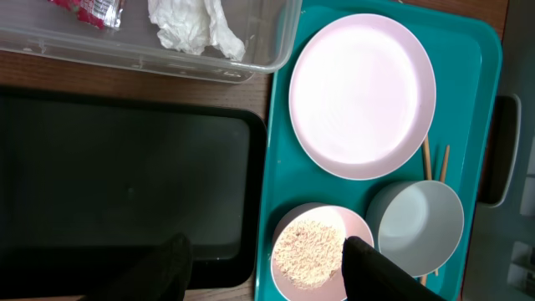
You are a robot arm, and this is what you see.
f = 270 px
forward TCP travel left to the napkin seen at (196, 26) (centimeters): 20.1
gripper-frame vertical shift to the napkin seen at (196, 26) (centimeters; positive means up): 6.6
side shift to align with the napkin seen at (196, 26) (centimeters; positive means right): -6.5
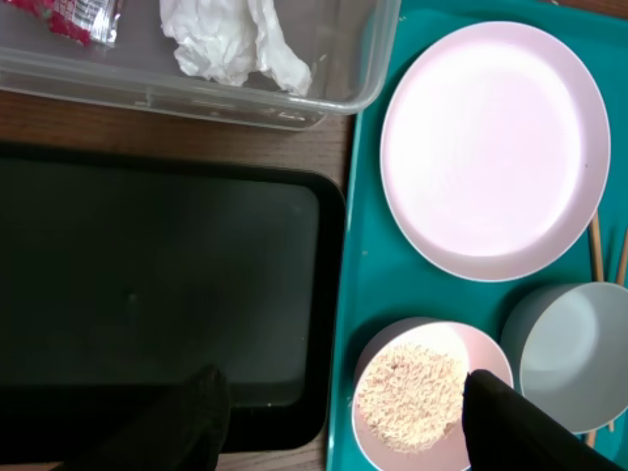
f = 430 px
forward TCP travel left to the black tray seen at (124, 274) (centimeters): 17.2
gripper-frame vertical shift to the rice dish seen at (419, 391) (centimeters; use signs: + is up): -17.4
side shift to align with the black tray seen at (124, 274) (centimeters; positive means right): -14.9
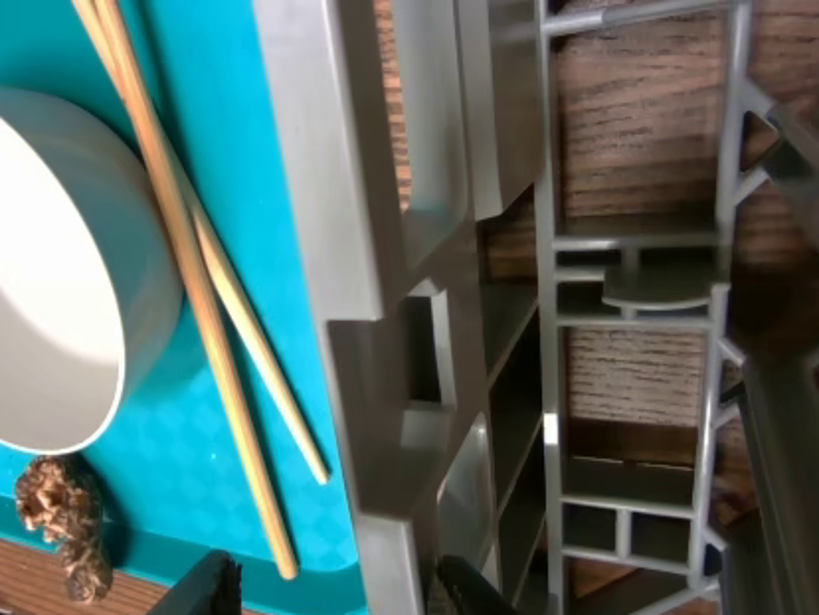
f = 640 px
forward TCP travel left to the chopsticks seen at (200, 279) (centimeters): 11.8
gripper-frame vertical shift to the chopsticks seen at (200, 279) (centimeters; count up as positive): 0.9
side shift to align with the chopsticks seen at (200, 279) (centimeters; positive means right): -4.1
